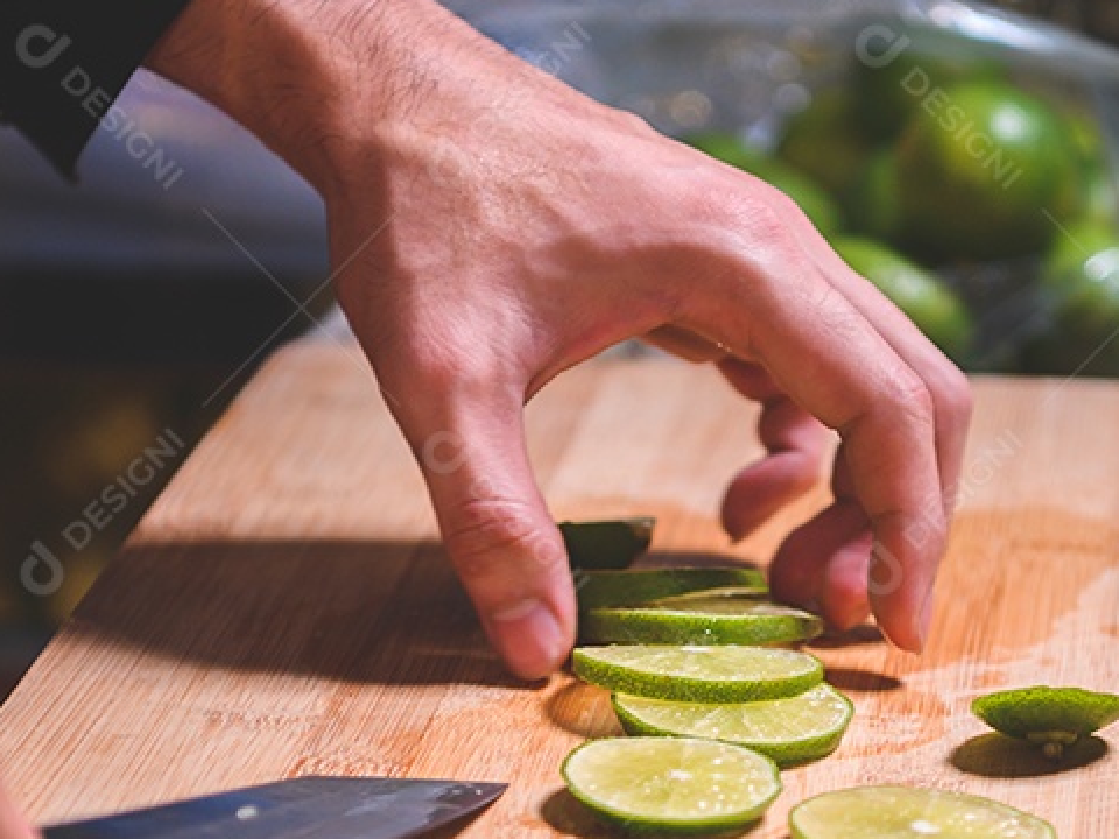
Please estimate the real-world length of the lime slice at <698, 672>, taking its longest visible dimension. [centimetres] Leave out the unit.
5.2
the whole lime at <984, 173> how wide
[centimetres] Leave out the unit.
5.2
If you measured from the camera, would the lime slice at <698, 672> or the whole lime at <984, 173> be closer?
lime slice
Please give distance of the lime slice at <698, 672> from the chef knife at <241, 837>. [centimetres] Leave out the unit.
12.5
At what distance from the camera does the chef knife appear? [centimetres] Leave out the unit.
70.0
